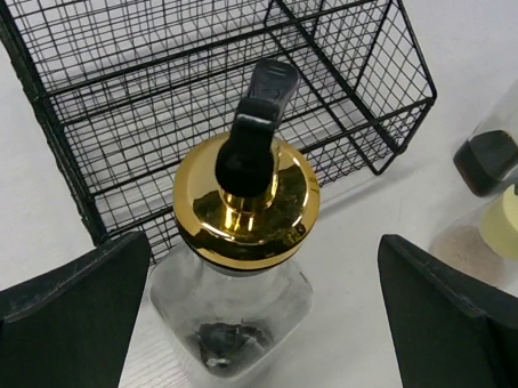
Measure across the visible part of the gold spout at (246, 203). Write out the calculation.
Real size ≈ 3.3 cm
Edge pixels: (174, 195), (318, 211)
Apparent size = √((318 - 174)² + (211 - 195)²) = 145 px
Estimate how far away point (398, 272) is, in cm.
12.6
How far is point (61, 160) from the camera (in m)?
0.241
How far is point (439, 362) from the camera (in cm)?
9.5
